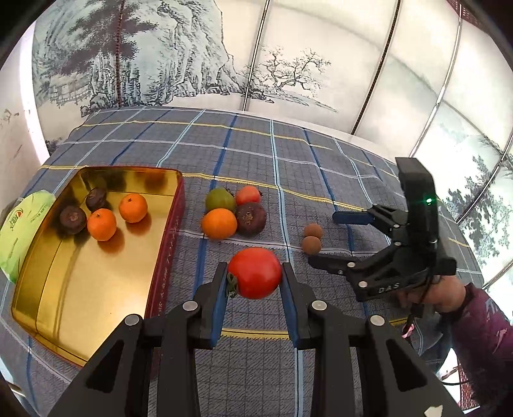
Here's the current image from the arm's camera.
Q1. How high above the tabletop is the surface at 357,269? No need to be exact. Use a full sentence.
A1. Measured up from the tabletop, the surface at 357,269 is at 7 centimeters.

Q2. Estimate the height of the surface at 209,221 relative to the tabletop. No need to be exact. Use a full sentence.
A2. The surface at 209,221 is 3 centimeters above the tabletop.

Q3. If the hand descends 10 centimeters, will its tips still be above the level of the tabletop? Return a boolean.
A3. False.

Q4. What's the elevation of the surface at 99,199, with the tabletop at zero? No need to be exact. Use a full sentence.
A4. The surface at 99,199 is 2 centimeters above the tabletop.

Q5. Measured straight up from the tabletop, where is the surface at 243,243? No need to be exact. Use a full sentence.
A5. Measured up from the tabletop, the surface at 243,243 is at 0 centimeters.

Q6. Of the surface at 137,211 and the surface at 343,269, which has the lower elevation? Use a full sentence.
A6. Of the surface at 137,211 and the surface at 343,269, the surface at 137,211 is lower.

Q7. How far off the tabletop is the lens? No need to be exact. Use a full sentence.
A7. The lens's height over the tabletop is 20 centimeters.

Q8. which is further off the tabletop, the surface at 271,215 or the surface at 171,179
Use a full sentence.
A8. Of the surface at 271,215 and the surface at 171,179, the surface at 171,179 is higher.

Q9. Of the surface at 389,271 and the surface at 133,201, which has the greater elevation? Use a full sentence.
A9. Of the surface at 389,271 and the surface at 133,201, the surface at 389,271 is higher.

